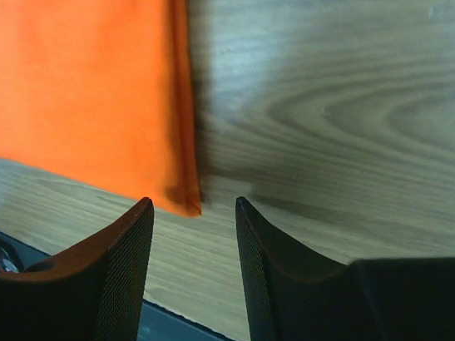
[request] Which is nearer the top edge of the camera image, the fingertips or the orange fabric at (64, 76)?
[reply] The orange fabric at (64, 76).
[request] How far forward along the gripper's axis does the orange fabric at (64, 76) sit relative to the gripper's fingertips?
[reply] Around 5.2 centimetres.
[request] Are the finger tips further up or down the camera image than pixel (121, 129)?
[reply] Down.
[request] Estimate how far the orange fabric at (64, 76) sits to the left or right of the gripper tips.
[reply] Left by 6.2 centimetres.
